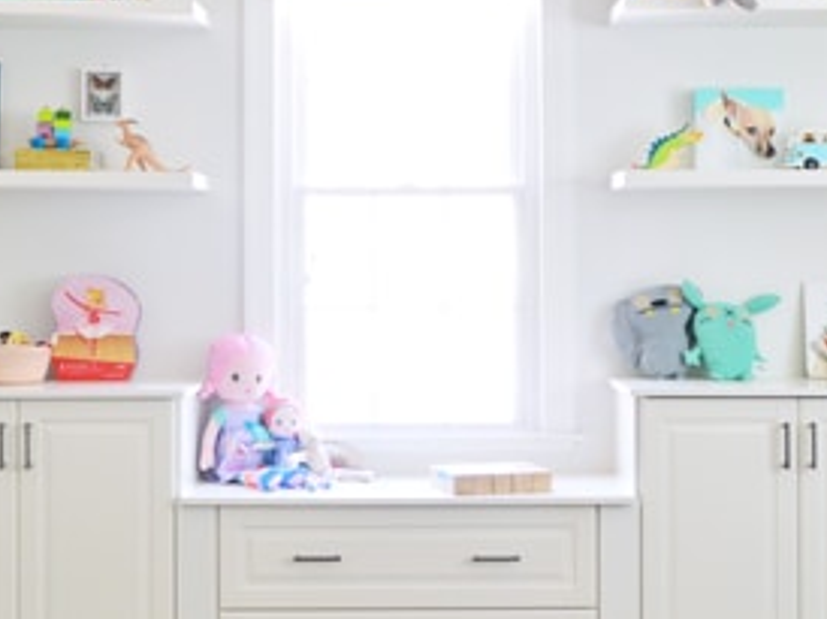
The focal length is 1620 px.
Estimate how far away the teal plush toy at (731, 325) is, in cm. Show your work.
Edge pixels: (682, 297), (781, 297)
Physical size ≈ 26.6 cm
Size in pixels = 781 - 682 = 99 px
Distance from the camera = focal length × physical size / size in pixels = 1620 × 26.6 / 99 = 435.3 cm
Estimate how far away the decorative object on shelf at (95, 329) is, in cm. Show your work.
Edge pixels: (95, 275), (95, 382)
Physical size ≈ 28.8 cm
Size in pixels = 382 - 275 = 107 px
Distance from the camera = focal length × physical size / size in pixels = 1620 × 28.8 / 107 = 436.0 cm
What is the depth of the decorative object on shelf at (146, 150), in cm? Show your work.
Edge pixels: (118, 120), (170, 171)
Physical size ≈ 19.3 cm
Size in pixels = √((170 - 118)² + (171 - 120)²) = 73 px
Distance from the camera = focal length × physical size / size in pixels = 1620 × 19.3 / 73 = 428.3 cm
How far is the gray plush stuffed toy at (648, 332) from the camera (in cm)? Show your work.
Edge pixels: (652, 287), (652, 378)
Physical size ≈ 24.6 cm
Size in pixels = 378 - 287 = 91 px
Distance from the camera = focal length × physical size / size in pixels = 1620 × 24.6 / 91 = 437.9 cm
